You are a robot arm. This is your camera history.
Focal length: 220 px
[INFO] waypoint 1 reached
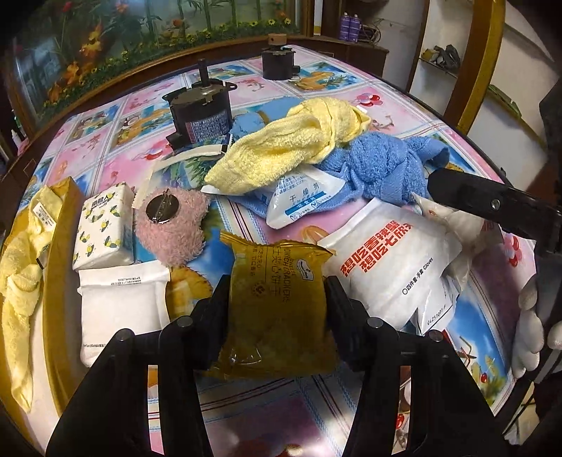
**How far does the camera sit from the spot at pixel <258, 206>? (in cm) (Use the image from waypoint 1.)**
14.4

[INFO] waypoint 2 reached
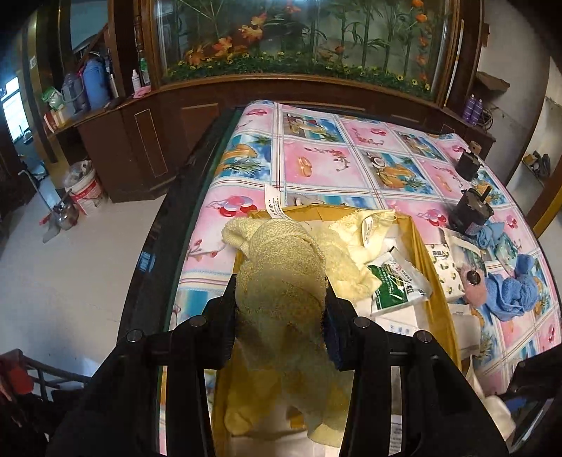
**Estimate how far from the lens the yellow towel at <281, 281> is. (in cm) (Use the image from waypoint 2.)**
8.4

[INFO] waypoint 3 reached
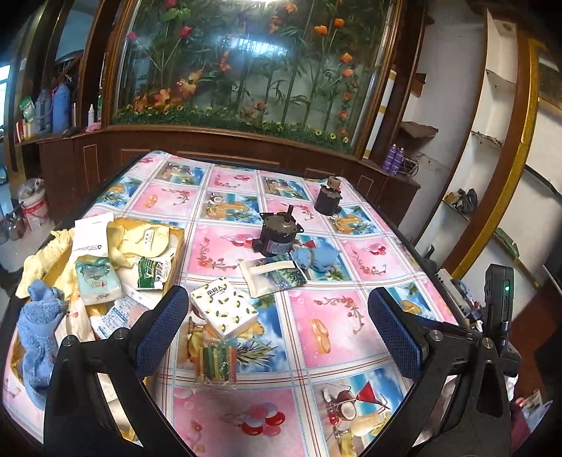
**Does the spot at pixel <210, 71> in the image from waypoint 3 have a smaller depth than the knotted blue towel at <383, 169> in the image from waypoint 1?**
No.

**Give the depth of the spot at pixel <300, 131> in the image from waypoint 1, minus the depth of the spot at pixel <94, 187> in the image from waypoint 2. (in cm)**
-102.2

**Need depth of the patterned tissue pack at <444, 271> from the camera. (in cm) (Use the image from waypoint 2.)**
18.3

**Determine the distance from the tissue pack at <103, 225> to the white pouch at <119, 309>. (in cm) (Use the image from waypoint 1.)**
6.5

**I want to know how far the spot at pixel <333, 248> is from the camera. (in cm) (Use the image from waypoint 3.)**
42.5

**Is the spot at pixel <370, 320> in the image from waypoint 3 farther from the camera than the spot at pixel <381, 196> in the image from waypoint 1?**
Yes.

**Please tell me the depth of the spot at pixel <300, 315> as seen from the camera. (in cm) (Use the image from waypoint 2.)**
8.3

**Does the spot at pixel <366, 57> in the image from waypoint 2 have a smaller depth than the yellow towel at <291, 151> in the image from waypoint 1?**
No.

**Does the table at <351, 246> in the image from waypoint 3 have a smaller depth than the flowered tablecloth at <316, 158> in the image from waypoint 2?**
No.

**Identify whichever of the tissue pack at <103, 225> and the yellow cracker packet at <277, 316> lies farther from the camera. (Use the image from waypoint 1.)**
tissue pack

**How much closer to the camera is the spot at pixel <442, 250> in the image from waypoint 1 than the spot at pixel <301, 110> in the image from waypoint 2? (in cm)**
38.0

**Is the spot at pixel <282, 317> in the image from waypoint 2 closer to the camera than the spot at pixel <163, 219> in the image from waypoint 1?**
Yes.

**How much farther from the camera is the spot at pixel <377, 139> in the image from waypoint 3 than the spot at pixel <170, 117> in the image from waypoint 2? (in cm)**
43.3

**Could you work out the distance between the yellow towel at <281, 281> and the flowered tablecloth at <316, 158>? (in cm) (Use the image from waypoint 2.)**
30.0

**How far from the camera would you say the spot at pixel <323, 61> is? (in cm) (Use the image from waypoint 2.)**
90.6

